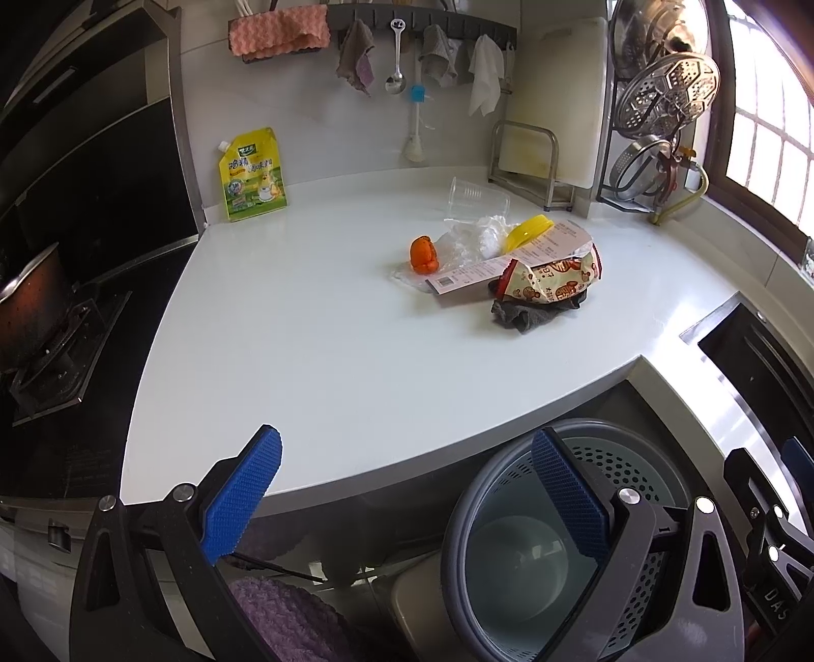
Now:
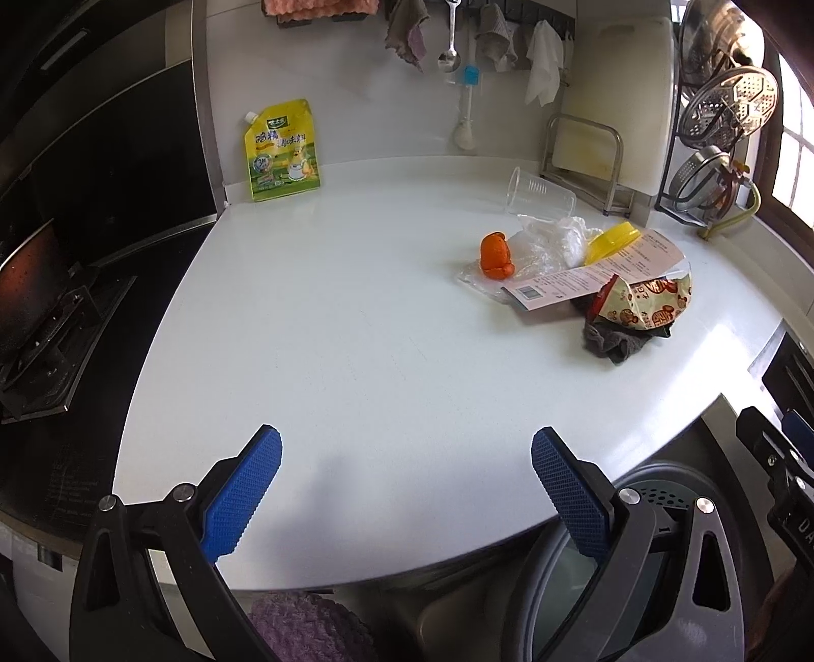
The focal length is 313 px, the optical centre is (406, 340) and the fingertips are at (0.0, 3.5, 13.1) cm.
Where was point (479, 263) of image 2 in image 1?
[410, 263]
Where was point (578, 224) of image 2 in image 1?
[497, 221]
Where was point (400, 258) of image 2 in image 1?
[347, 264]
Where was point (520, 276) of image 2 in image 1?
[443, 270]
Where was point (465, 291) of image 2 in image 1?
[396, 286]
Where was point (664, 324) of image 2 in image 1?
[567, 296]
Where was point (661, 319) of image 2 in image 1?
[564, 292]
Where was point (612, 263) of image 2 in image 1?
[524, 251]
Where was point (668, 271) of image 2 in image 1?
[573, 252]
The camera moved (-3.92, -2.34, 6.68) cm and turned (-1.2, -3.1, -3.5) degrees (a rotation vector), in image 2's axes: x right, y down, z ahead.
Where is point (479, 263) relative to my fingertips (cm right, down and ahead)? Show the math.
Match in image 1: (410, 263)
Lens distortion: small
With the camera's turn undone = (410, 263) rotated by (1.2, 3.1, 3.5) degrees = (432, 257)
Shift in x = 432 - 479 = -47 px
Pixels from centre = 432 - 406 = 26 px
Depth = (focal length * move right - pixels from centre * move ahead) / shift = (313 * (-3.92) - 26 * 6.68) / (-47) = (-1226.96 - 173.68) / (-47) = -1400.64 / (-47) = 29.8 cm
Right of the camera: about 7.2 cm
Down from the camera: about -7.6 cm
Offset = (right, down, depth) - fingertips = (7.2, -7.6, 29.8) - (0.0, 3.5, 13.1) = (7.2, -11.1, 16.7) cm
If I closed now, would that point be between the fingertips? no
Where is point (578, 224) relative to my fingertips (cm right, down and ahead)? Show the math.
Match in image 1: (497, 221)
Lens distortion: too large to triangulate
Depth by eye: about 26.6 cm
Right of the camera: about 17.4 cm
Down from the camera: about -11.7 cm
Offset = (right, down, depth) - fingertips = (17.4, -11.7, 26.6) - (0.0, 3.5, 13.1) = (17.4, -15.2, 13.5) cm
If I closed now, would that point be between the fingertips? no
